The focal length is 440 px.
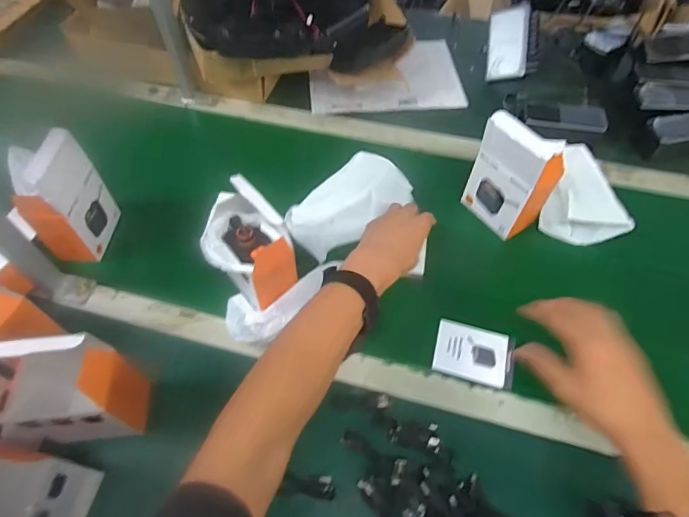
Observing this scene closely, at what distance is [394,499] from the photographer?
474mm

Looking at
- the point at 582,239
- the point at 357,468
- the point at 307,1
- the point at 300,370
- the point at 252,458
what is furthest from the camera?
the point at 307,1

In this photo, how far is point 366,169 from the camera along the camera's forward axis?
647 millimetres

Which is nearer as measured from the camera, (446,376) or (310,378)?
(310,378)

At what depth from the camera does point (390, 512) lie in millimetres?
468

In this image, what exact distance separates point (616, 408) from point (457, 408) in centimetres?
16.8

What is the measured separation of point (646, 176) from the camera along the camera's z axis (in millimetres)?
749

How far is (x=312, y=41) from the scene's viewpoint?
0.71 metres

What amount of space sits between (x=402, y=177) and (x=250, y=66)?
0.31 metres

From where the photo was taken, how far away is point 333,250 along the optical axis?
639 mm

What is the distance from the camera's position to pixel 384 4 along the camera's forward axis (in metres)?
0.82

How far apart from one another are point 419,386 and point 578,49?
0.74m

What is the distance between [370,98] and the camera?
2.619 feet

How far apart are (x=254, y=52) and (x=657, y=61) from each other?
2.378 feet

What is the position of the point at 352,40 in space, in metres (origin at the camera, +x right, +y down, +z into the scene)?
(0.010, -0.369, 0.736)

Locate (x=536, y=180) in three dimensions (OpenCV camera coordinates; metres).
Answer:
(0.242, -0.100, 0.573)

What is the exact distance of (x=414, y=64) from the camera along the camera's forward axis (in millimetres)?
868

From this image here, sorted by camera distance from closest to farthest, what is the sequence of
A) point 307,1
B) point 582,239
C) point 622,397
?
point 622,397 → point 582,239 → point 307,1

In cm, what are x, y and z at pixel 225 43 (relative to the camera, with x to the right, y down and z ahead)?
(-18.0, -32.1, 63.9)

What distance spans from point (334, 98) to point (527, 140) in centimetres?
40.0

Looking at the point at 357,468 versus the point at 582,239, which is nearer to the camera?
the point at 357,468

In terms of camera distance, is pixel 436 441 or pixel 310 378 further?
pixel 436 441

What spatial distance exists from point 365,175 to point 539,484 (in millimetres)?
436
